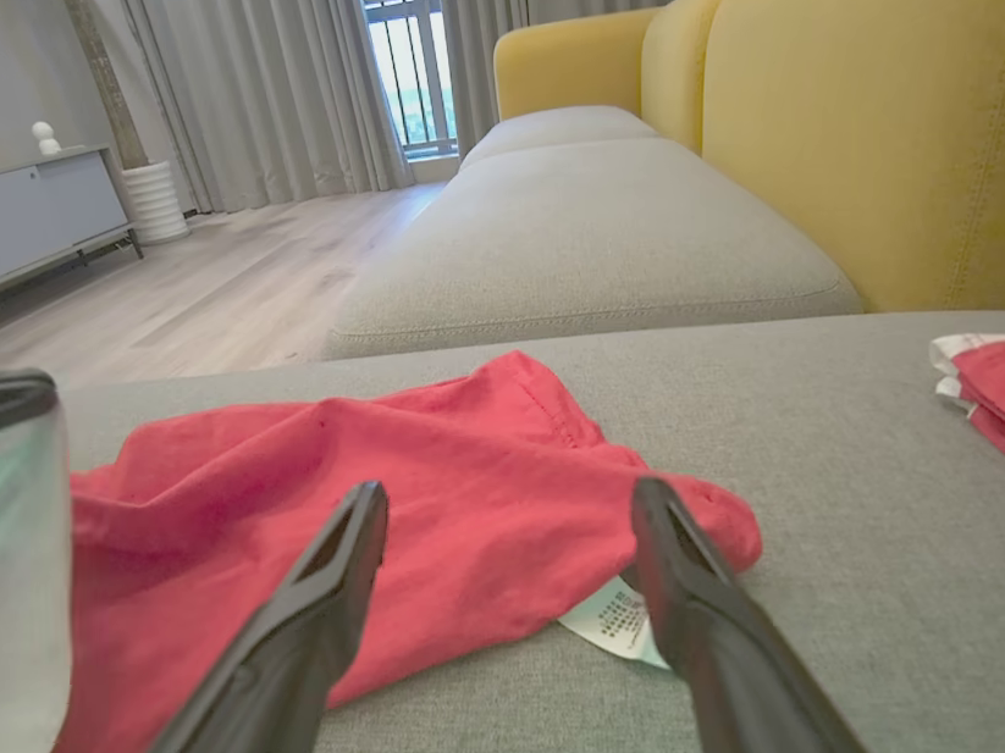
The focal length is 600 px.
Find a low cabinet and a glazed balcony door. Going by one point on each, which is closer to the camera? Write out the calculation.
Low cabinet: at (23, 211), depth ≈ 214.3 cm
Glazed balcony door: at (415, 59), depth ≈ 329.5 cm
Depths: 214.3 < 329.5
Answer: low cabinet
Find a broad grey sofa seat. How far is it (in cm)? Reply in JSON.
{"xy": [597, 244], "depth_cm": 63.5}
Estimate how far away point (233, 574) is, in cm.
21.4
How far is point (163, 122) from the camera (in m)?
3.333
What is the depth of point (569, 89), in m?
2.381
